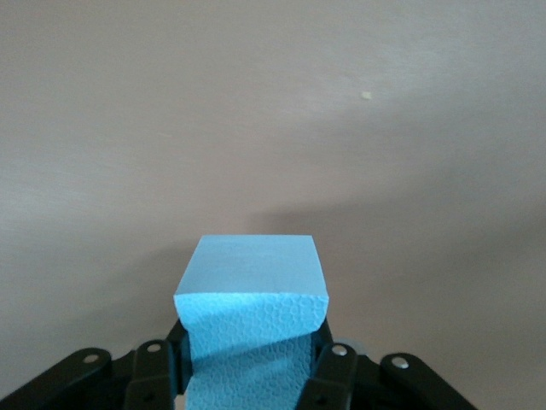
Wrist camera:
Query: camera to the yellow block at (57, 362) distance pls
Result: Not in view
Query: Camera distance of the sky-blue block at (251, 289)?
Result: About 12.2 centimetres
